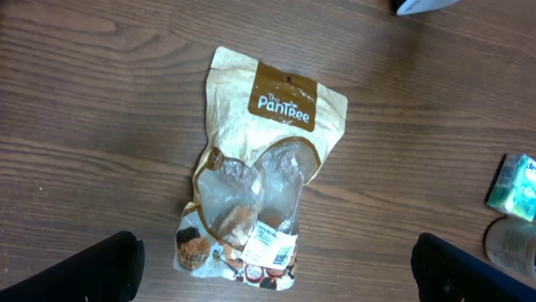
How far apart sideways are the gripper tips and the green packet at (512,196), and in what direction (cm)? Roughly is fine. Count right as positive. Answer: 31
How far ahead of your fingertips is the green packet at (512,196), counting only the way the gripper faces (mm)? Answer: 212
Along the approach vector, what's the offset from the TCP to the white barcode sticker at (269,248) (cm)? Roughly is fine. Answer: 13
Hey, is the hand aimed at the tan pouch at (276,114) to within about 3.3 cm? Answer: yes
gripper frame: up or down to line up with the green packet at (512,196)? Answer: down
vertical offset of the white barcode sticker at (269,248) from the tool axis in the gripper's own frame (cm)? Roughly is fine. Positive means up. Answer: -13
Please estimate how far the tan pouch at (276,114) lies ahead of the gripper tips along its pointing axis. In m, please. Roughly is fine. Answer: 0.18
